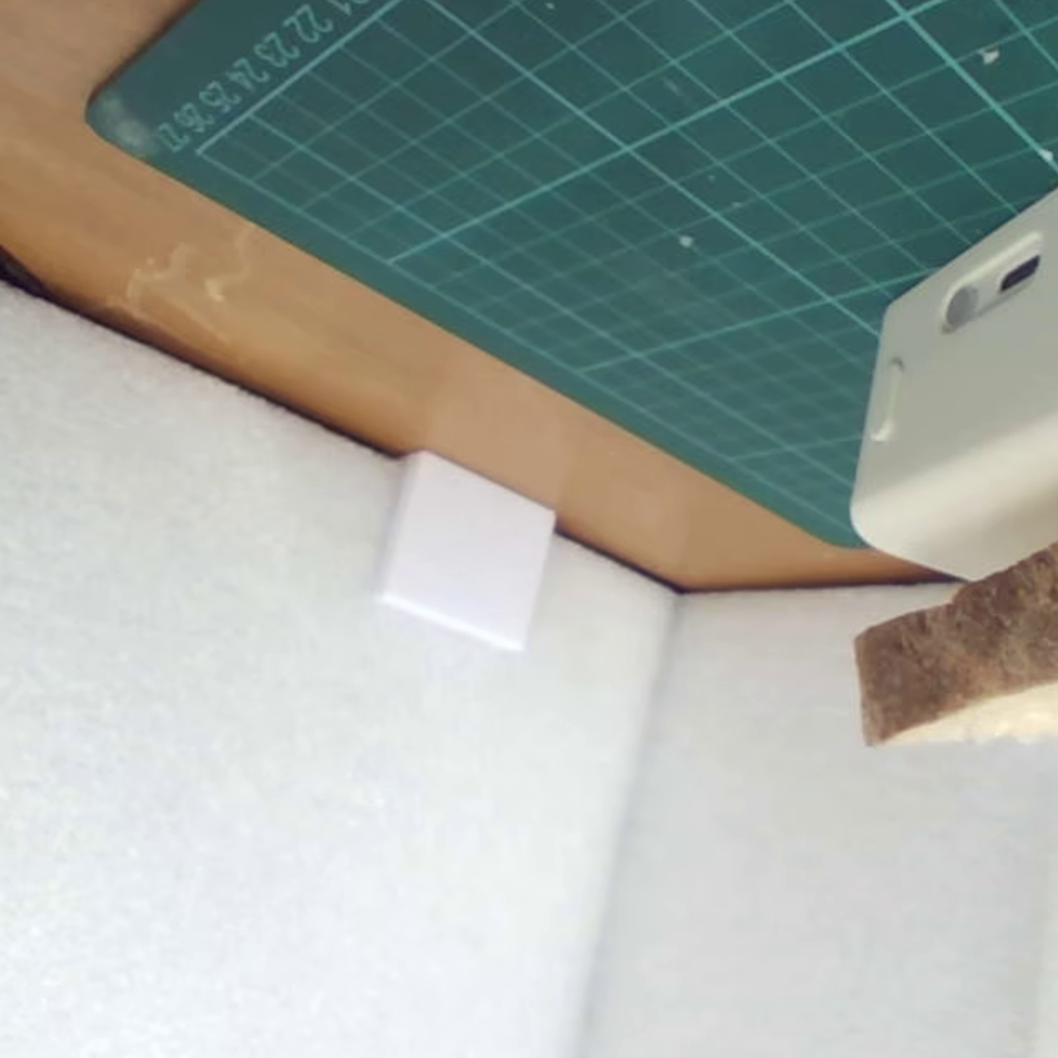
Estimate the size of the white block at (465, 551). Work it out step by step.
Real size ≈ 6.4 cm
Edge pixels: (447, 625), (483, 479)
Size in the image = √((483 - 447)² + (625 - 479)²) = 150 px
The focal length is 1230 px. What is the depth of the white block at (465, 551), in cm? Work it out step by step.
Distance = focal length · real size / size in the image = 1230 · 6.4 / 150 = 52.5 cm
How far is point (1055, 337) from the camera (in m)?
0.240
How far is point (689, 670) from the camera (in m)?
0.580
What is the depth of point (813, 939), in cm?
48.5
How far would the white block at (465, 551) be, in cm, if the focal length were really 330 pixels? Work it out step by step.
Distance = focal length · real size / size in the image = 330 · 6.4 / 150 = 14.1 cm
